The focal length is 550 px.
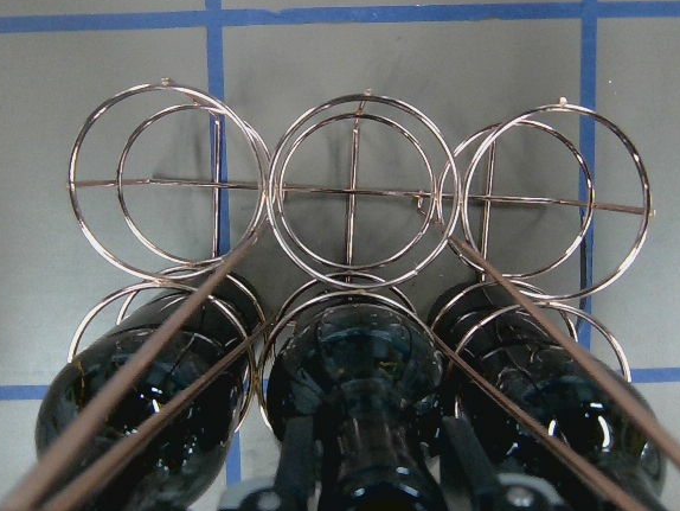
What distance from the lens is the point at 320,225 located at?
14.06 inches

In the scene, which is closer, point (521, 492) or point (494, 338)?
point (521, 492)

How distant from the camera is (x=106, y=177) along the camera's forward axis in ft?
1.152

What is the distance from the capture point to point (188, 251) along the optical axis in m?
0.357

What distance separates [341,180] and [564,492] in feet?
0.740

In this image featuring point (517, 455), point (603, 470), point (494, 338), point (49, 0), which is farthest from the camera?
point (49, 0)

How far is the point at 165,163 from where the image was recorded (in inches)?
13.80

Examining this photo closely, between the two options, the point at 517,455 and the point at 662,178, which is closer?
the point at 517,455

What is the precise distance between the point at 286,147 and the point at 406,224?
9.3 cm

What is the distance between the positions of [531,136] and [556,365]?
0.608 ft

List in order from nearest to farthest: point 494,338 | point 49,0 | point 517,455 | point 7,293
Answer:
point 517,455 < point 494,338 < point 49,0 < point 7,293

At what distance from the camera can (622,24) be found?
342mm

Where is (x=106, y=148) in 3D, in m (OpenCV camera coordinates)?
(-0.150, -0.068, 0.349)

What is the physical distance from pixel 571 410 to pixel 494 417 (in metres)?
0.033

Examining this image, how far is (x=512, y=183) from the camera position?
0.354 meters

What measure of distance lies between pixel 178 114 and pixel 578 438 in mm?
287

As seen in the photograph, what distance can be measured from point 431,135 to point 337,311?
17.4 cm

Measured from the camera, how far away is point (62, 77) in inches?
13.49

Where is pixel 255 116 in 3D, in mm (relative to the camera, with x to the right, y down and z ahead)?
(-54, -88, 347)

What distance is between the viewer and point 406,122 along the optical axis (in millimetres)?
348

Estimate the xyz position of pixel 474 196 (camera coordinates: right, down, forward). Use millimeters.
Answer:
(86, -38, 351)

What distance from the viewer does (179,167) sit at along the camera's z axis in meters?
0.351
